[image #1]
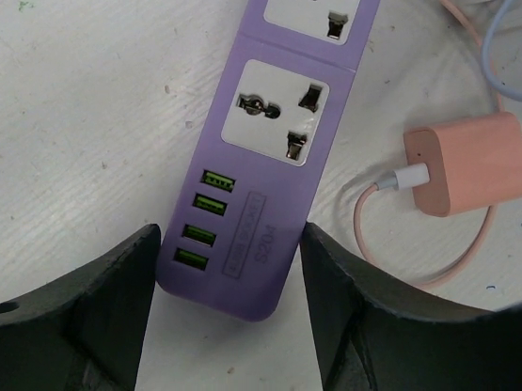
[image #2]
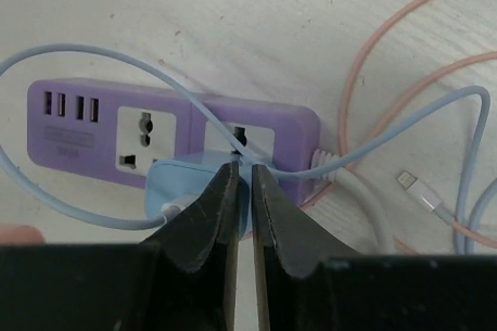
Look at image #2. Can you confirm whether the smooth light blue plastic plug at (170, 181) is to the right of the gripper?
Nope
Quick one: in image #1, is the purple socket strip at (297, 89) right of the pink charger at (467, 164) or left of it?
left
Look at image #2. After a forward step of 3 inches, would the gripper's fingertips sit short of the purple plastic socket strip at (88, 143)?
Nope
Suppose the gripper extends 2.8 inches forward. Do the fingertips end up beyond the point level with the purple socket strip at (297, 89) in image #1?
Yep
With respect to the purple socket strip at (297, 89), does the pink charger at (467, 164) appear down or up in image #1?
down
